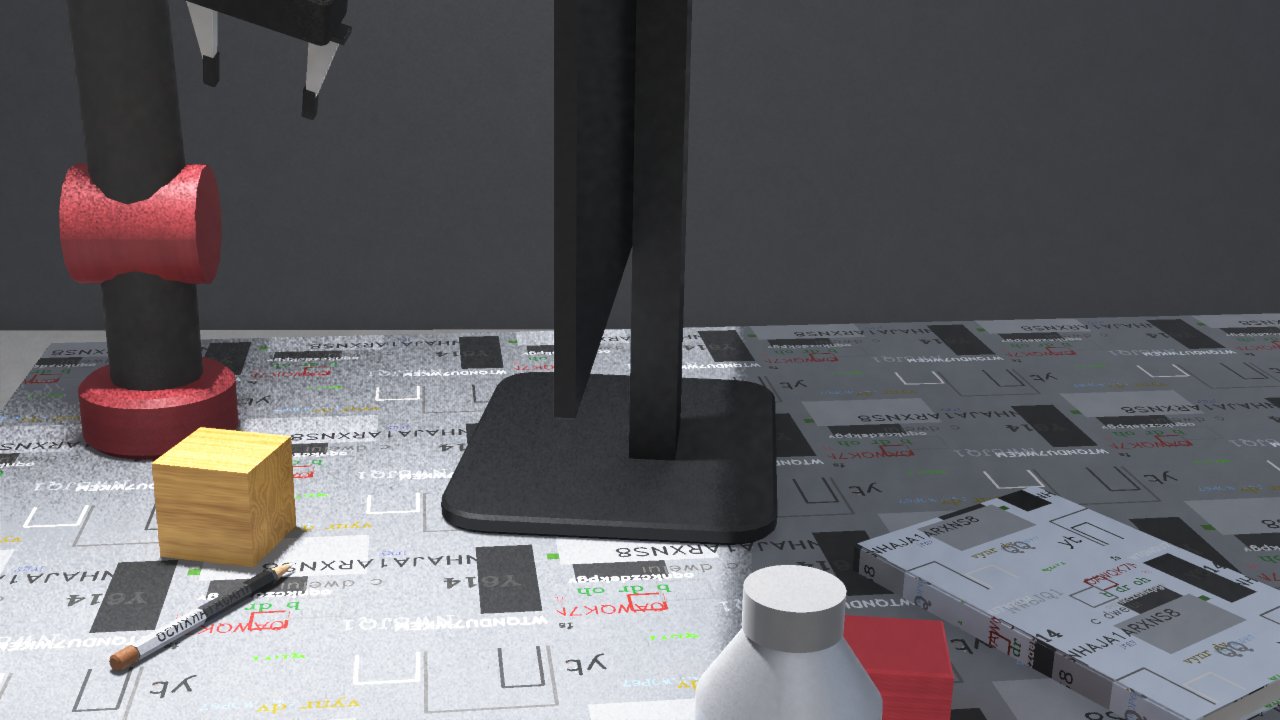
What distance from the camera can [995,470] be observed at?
2.757 ft

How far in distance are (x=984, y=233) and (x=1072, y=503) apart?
269.6cm

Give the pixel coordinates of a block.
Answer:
(904, 664)

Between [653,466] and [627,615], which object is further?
[653,466]

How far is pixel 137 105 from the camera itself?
78.0 cm

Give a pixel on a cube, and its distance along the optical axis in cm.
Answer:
(224, 496), 70.4 cm

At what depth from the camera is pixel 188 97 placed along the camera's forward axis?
317.8 cm

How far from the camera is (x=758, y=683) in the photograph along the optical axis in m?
0.437

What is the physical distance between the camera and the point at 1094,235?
3.400 meters

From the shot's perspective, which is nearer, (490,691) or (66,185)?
(490,691)

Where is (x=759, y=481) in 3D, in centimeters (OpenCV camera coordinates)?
(6.2, 6.3, 79.5)

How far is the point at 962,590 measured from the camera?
0.674 m

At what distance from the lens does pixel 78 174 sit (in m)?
0.809

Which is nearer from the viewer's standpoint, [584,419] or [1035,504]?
[1035,504]

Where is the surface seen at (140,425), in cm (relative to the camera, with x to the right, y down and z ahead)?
(-27.0, 3.5, 82.3)

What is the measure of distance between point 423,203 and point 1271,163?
1.868 meters

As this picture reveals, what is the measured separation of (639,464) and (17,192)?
277.1 cm

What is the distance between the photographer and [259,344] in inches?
40.42

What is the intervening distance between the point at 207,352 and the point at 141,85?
269mm
